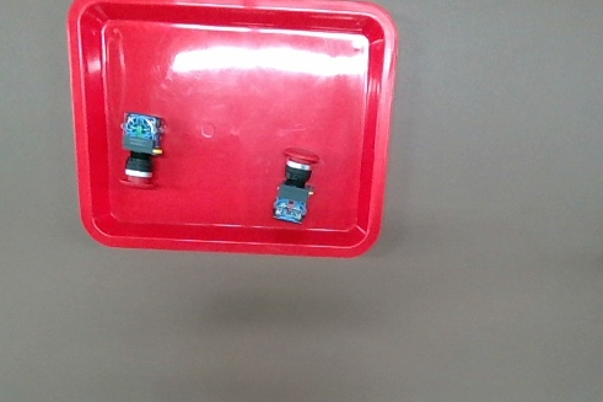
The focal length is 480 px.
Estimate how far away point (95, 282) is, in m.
0.571
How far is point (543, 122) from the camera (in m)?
0.529
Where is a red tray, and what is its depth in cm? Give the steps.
Location: (231, 80)
Opposite edges: (73, 115), (390, 132)
Apparent size = sqrt((390 - 73)^2 + (132 - 115)^2) = 317 px
Physical size: about 33.5 cm
Distance from the camera = focal length * physical size / apparent size = 480 * 33.5 / 317 = 50.7 cm
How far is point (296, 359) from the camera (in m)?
0.600
